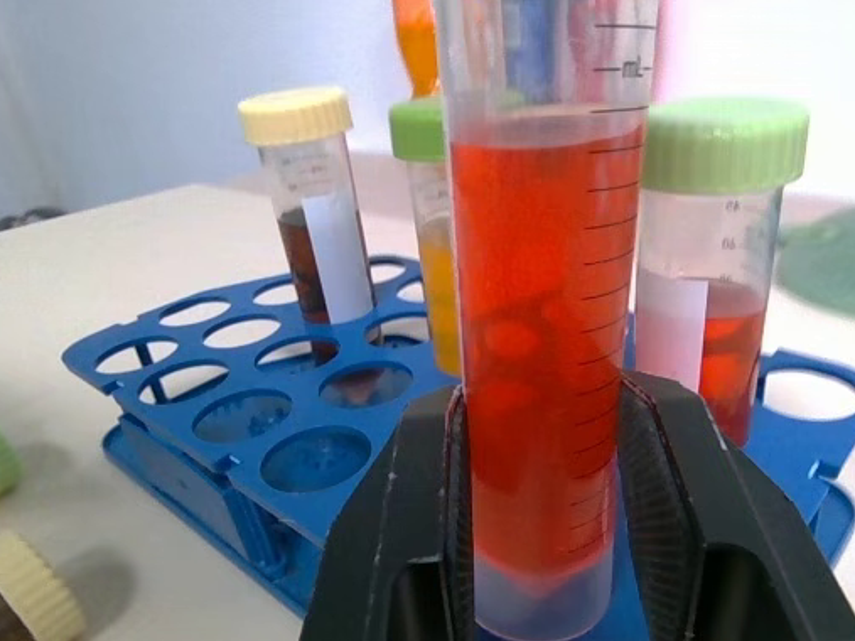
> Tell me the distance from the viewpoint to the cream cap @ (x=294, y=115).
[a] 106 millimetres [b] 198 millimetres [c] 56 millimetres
b
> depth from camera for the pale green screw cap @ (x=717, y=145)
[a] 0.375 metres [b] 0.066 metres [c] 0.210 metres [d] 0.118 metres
d
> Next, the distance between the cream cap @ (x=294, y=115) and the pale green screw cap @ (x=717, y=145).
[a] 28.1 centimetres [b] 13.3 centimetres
b
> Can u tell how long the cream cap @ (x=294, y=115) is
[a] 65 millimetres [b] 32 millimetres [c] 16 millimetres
b
